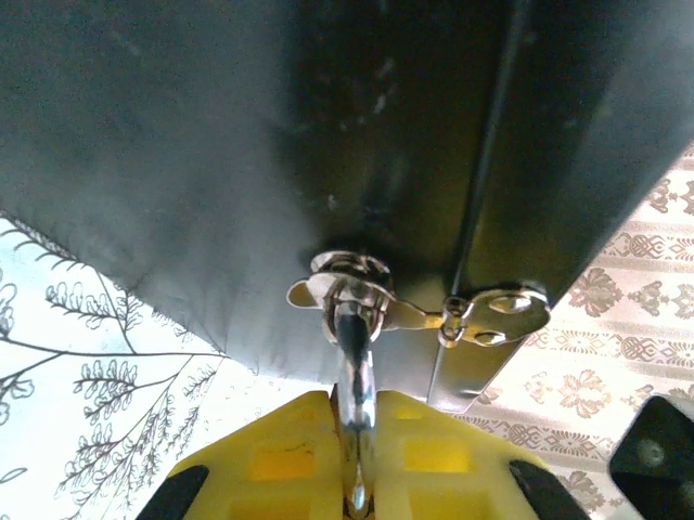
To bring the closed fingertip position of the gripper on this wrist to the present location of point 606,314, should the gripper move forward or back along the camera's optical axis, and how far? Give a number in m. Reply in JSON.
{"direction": "forward", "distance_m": 0.486}

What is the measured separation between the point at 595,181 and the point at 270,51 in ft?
0.13

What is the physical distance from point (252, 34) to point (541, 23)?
0.086ft

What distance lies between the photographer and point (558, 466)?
581 millimetres

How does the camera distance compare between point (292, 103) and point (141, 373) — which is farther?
point (141, 373)

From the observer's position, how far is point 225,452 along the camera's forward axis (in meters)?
0.07

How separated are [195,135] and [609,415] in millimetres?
682

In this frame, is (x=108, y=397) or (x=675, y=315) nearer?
(x=108, y=397)

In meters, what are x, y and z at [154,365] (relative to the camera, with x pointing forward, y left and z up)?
(0.109, 0.051, -0.027)

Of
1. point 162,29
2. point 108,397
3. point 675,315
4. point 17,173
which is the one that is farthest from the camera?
point 675,315

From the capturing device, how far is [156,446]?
11.3cm

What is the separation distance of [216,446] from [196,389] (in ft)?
0.22

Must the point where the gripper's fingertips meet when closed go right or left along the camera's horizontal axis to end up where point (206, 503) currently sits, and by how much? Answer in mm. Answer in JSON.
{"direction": "left", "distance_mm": 21}

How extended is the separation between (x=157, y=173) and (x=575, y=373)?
647 mm

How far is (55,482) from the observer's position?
0.08 meters

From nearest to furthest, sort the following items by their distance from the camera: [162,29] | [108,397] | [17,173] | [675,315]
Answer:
[162,29] → [17,173] → [108,397] → [675,315]

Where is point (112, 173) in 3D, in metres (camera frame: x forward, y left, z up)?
(0.060, 0.034, 0.012)

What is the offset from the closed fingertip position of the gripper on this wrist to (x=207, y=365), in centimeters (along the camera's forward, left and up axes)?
(4.2, 4.8, 0.0)

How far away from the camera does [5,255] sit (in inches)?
2.67

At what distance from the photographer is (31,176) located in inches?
2.43

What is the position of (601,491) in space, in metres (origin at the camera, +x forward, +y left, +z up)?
(0.571, -0.342, -0.315)

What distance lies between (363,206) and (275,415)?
4.6 centimetres

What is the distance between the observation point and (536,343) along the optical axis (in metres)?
0.59

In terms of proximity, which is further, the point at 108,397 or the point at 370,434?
the point at 108,397

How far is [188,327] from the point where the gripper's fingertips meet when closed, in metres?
0.06

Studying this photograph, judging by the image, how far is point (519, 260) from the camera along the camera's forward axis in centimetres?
6.5

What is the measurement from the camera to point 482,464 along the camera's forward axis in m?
0.06
